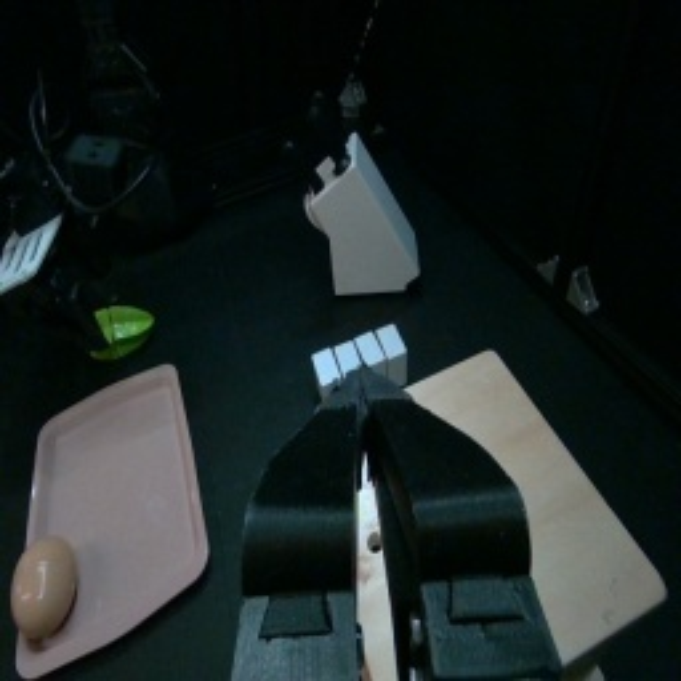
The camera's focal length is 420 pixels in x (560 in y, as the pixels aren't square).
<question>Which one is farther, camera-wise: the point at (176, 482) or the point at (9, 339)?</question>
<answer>Looks like the point at (9, 339).</answer>
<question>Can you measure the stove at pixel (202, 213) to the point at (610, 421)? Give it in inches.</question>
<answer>No stove in view, so I can't say.</answer>
